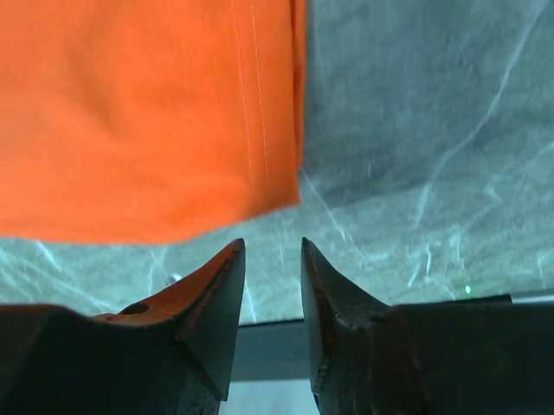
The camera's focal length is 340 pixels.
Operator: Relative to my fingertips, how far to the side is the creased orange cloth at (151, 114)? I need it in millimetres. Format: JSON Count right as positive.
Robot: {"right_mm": -44}
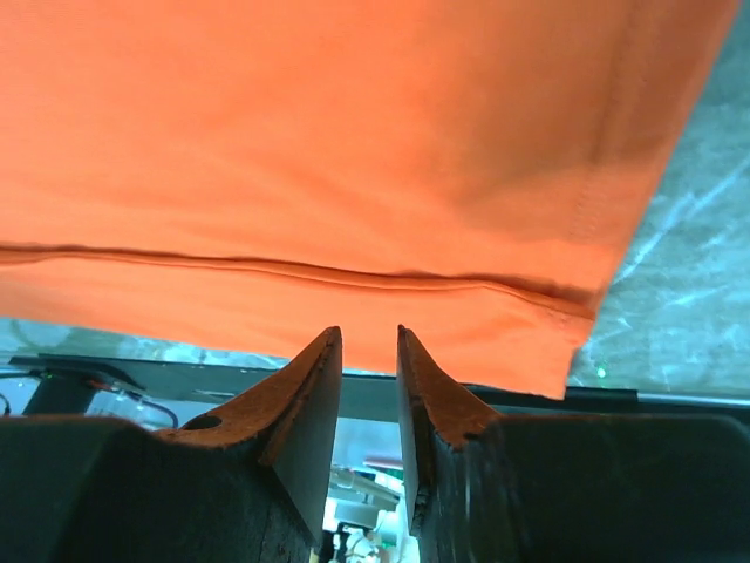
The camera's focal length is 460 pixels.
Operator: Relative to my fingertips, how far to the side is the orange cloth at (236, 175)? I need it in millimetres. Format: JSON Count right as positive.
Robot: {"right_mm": -51}
